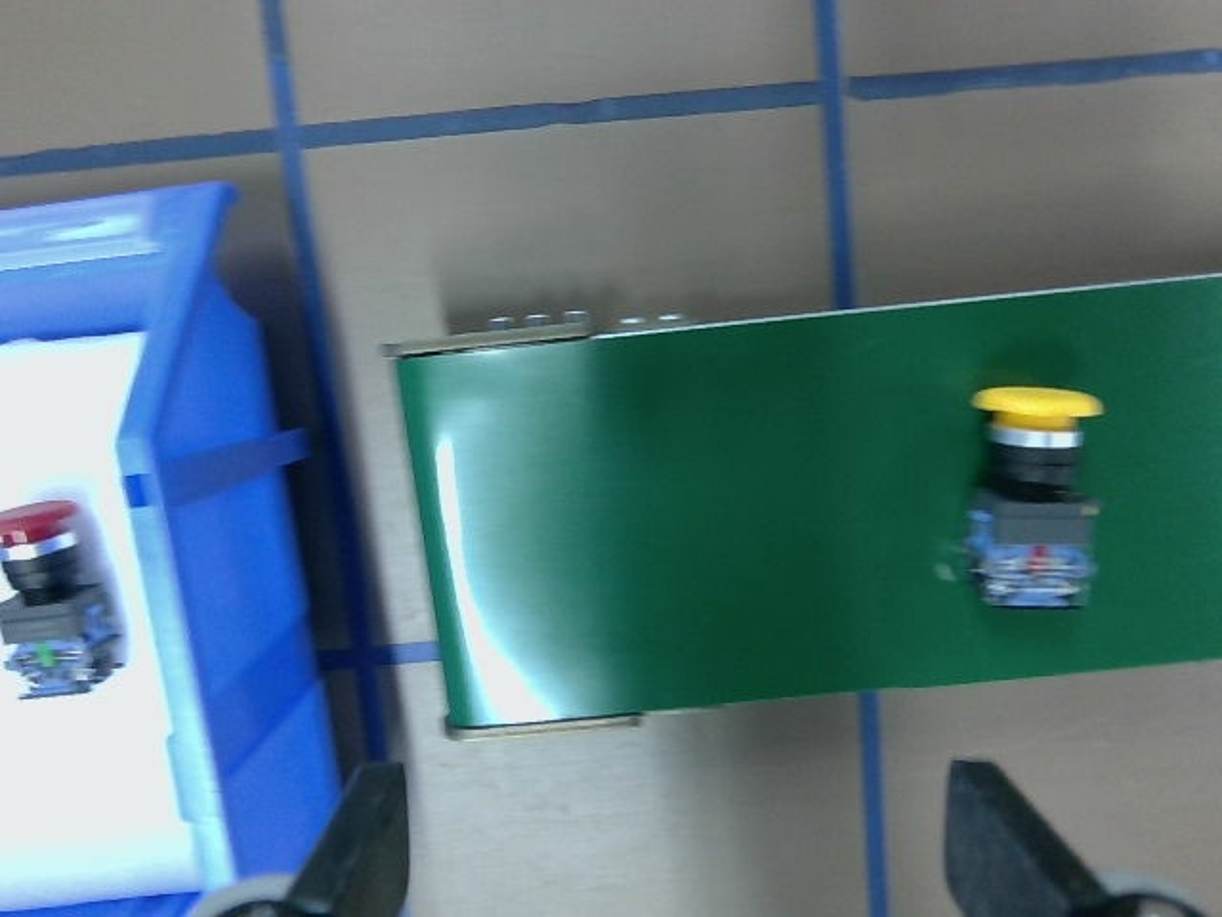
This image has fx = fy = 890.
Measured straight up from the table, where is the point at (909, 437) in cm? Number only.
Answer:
6.9
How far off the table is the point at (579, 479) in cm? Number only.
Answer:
6.9
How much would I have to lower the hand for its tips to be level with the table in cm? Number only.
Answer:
25.6
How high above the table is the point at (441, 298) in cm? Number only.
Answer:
0.0
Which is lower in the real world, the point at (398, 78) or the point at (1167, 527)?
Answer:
point at (398, 78)
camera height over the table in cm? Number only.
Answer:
40.7
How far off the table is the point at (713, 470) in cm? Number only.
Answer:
6.9
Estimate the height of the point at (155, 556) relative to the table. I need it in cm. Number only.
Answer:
13.7
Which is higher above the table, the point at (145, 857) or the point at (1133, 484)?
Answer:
point at (1133, 484)
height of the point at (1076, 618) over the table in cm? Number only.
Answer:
7.0
